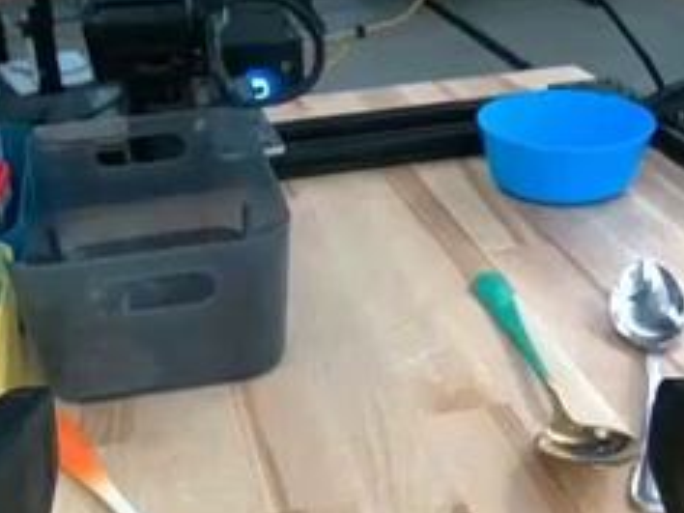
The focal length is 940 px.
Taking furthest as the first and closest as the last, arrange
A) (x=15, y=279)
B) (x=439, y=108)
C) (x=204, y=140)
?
1. (x=439, y=108)
2. (x=204, y=140)
3. (x=15, y=279)

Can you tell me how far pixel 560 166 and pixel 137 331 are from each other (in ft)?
1.042

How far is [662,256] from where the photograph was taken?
583 mm

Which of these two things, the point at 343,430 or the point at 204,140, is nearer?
the point at 343,430

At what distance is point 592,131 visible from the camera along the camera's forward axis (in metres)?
0.700

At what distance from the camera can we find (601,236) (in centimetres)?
60.9

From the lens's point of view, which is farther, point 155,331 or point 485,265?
point 485,265

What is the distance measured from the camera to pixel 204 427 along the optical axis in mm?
443

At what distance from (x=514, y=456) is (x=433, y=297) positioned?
0.477 ft

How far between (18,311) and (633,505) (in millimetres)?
294

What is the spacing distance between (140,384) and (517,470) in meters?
0.185

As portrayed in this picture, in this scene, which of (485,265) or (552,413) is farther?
(485,265)

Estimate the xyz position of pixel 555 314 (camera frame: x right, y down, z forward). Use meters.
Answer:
(0.116, 0.032, 0.528)

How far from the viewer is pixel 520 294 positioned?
54.8 cm

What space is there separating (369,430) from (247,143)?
235 mm

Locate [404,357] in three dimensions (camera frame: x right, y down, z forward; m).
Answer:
(0.032, 0.053, 0.493)

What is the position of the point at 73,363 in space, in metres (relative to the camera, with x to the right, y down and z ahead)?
(-0.130, 0.052, 0.451)

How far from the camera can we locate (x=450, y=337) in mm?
509

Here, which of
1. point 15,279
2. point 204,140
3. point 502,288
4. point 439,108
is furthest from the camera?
point 439,108

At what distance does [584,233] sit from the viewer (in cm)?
61.4

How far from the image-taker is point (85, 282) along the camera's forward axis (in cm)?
43.3

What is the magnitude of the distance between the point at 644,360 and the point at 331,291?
0.176 metres

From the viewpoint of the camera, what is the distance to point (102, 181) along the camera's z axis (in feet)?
2.003
